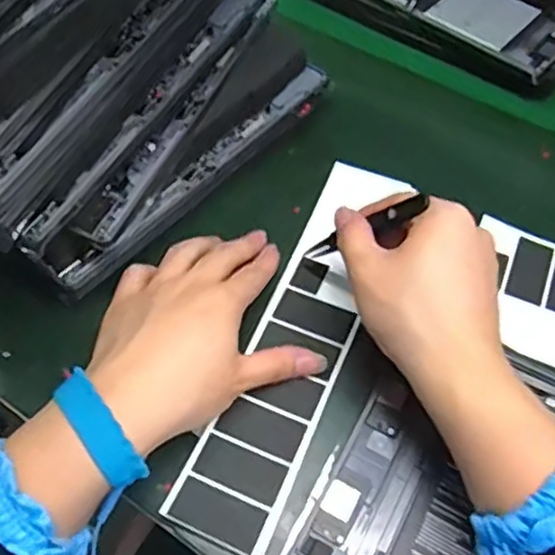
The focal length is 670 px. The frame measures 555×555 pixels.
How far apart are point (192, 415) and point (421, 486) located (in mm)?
126

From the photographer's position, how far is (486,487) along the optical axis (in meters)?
0.292

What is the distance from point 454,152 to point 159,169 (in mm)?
231

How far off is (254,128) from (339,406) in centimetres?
21.0

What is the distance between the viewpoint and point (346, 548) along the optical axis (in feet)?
1.124

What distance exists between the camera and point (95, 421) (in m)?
0.328

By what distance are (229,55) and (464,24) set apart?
215 mm

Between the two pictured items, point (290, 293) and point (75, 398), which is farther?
point (290, 293)

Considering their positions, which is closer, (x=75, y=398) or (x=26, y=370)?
(x=75, y=398)

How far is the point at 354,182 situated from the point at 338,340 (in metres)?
0.125

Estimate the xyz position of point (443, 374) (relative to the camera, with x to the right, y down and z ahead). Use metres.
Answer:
(0.075, 0.044, 0.307)

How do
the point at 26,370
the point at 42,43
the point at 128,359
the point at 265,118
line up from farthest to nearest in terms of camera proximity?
the point at 265,118
the point at 26,370
the point at 128,359
the point at 42,43

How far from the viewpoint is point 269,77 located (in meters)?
0.484

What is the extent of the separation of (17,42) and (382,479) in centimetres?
28.1

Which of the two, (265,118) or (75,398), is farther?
(265,118)

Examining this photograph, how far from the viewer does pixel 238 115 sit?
47.4 centimetres

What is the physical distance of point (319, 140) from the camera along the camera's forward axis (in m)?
0.526

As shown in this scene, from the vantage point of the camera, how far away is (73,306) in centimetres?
41.4

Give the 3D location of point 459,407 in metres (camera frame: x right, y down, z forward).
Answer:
(0.081, 0.058, 0.302)

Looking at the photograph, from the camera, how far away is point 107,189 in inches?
16.55

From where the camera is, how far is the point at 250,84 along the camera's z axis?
47.5 cm

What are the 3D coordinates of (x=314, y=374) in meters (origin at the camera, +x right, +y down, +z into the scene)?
(0.022, 0.058, 0.406)

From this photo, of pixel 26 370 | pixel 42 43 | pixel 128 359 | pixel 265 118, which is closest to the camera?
pixel 42 43
